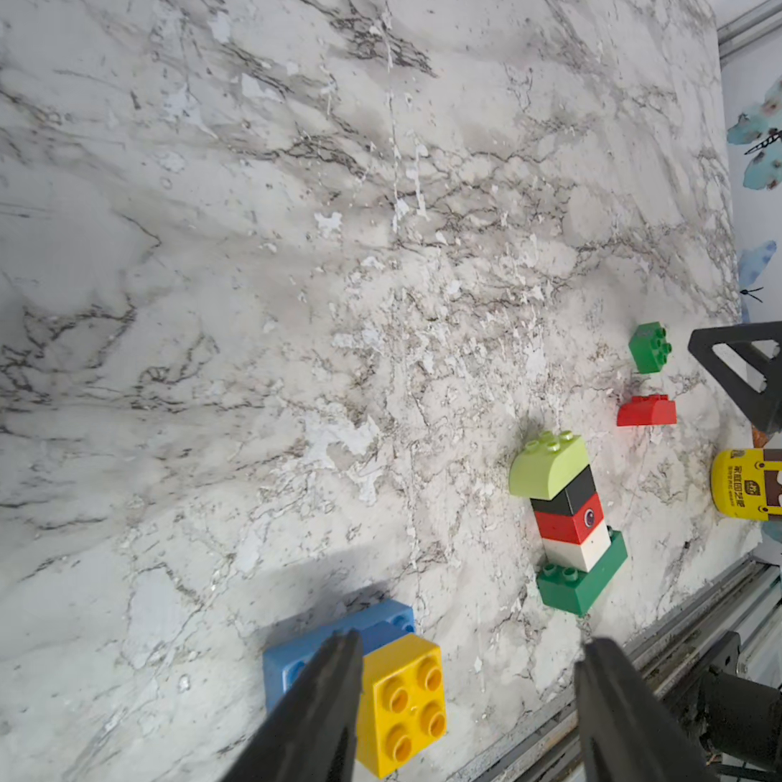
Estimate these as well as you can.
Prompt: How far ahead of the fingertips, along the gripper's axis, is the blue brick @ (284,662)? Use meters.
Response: around 0.060 m

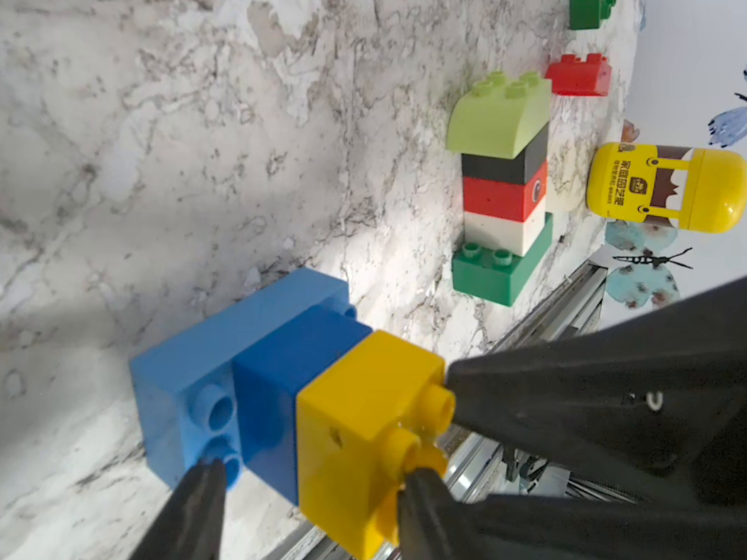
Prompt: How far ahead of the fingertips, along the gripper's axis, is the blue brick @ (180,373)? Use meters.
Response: around 0.020 m

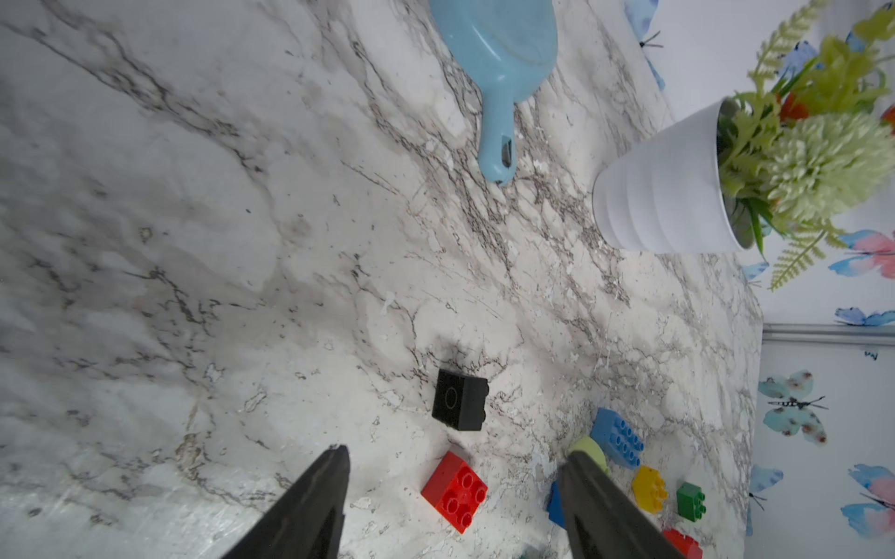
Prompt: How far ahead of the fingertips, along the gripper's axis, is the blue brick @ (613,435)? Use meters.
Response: around 0.155 m

